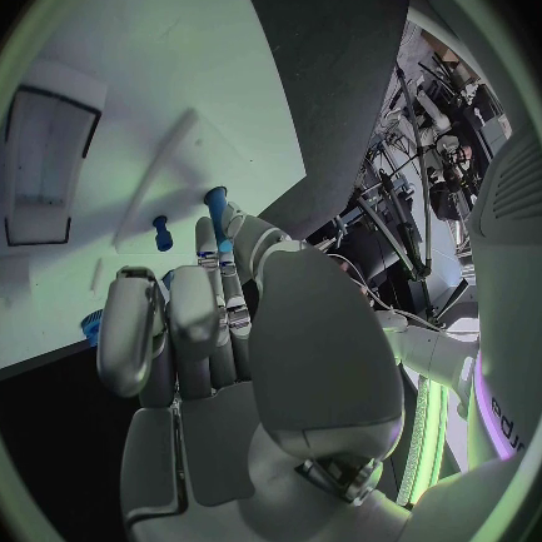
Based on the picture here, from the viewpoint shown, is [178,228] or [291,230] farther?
[291,230]

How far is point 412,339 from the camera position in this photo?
12.50 inches

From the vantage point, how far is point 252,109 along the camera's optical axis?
0.301 ft

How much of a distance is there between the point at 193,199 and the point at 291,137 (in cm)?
9.6

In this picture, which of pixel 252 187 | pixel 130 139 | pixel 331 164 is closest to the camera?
pixel 130 139

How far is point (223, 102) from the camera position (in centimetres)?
7.7

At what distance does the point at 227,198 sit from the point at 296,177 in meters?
0.098

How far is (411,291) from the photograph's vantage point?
2.394 metres

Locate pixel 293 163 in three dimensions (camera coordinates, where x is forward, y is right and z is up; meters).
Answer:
(0.173, 0.026, 0.096)

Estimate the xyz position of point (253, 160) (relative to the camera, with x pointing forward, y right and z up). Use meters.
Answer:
(0.136, -0.015, 0.077)

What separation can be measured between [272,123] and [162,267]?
0.171 metres

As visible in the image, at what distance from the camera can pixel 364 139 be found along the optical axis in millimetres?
204

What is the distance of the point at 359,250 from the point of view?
139.9 centimetres

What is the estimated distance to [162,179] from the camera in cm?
8.9

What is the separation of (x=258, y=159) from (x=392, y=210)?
29.25 inches

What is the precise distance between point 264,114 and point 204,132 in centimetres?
4.5

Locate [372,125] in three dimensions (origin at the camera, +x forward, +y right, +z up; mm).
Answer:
(178, 141, 162)

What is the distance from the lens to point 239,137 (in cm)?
10.6

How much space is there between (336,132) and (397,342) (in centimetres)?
41.7

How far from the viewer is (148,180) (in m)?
0.084

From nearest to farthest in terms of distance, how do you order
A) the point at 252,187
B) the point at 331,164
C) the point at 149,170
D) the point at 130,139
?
the point at 130,139, the point at 149,170, the point at 252,187, the point at 331,164

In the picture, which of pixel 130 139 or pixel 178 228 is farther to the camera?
pixel 178 228

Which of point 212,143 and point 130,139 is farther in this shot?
point 212,143
